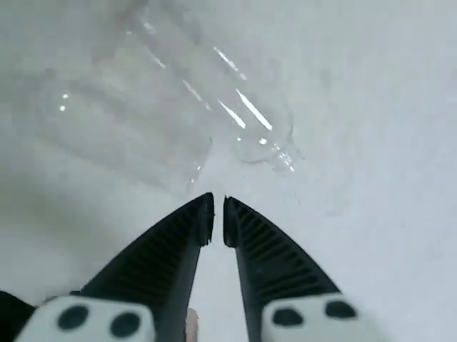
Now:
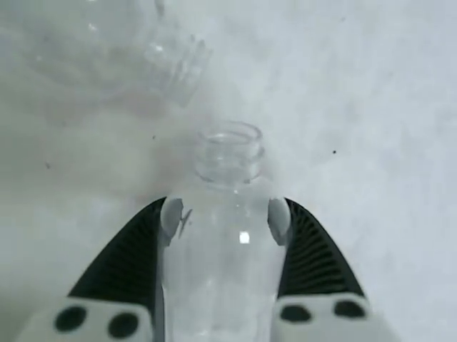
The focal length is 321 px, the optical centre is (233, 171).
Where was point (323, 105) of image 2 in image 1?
[340, 185]
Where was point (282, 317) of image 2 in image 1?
on the gripper
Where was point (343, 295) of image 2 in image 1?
on the gripper
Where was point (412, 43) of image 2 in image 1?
[396, 166]
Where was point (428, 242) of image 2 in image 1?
[376, 273]
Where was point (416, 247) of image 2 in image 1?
[369, 275]
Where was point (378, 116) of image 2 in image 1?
[368, 198]
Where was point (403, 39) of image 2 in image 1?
[392, 163]
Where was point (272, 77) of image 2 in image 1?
[318, 164]
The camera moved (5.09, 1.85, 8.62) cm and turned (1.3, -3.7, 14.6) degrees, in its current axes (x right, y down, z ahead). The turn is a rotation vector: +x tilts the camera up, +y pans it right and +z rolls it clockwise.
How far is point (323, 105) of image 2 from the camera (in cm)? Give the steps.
Same point in image 1: (340, 185)
Lens distortion: small
Without the rotation = (340, 185) rotated by (-1.3, 3.7, -14.6) degrees = (364, 162)
Shift in y = 162 - 105 = 57 px
Pixels from centre = 162 - 171 = -9 px
Depth = (focal length * move down - pixels from centre * move ahead) / shift = (321 * 1.85 - (-9) * 8.62) / 57 = (593.85 - (-77.58)) / 57 = 671.43 / 57 = 11.8 cm
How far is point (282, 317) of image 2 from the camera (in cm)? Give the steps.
Same point in image 1: it moves with the camera, so can't triangulate
Estimated depth ≈ 7.5 cm
